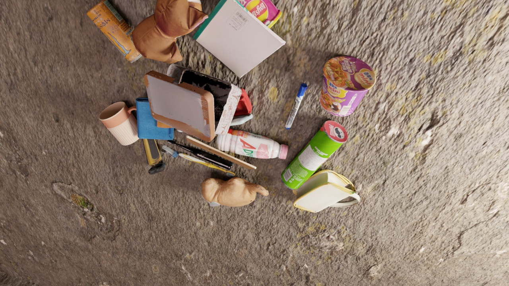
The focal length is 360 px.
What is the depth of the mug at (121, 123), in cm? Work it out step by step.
Opposite edges: (121, 101), (121, 145)
True size ~ 12.9 cm
Size in pixels = 145 - 101 = 44 px
Depth = focal length * true size / size in pixels = 360 * 12.9 / 44 = 105.5 cm
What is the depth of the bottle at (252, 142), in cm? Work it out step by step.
Opposite edges: (216, 136), (287, 153)
True size ~ 20.3 cm
Size in pixels = sqrt((287 - 216)**2 + (153 - 136)**2) = 73 px
Depth = focal length * true size / size in pixels = 360 * 20.3 / 73 = 100.1 cm
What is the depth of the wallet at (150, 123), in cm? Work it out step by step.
Opposite edges: (147, 98), (147, 139)
True size ~ 11.7 cm
Size in pixels = 139 - 98 = 41 px
Depth = focal length * true size / size in pixels = 360 * 11.7 / 41 = 102.7 cm
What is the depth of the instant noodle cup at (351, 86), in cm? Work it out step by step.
Opposite edges: (346, 55), (346, 116)
True size ~ 13.4 cm
Size in pixels = 116 - 55 = 61 px
Depth = focal length * true size / size in pixels = 360 * 13.4 / 61 = 79.1 cm
